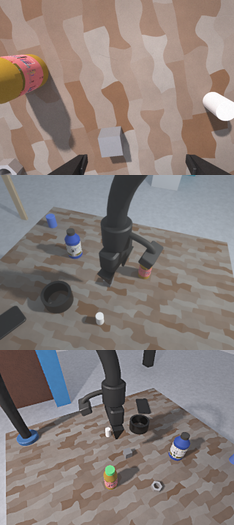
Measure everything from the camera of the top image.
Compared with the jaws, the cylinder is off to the right.
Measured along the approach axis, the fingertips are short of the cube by 9.5 centimetres.
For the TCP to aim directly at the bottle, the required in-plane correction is 11.3 centimetres left and 4.7 centimetres up.
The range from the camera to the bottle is 17.7 centimetres.
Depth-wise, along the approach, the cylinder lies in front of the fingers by 8.1 centimetres.
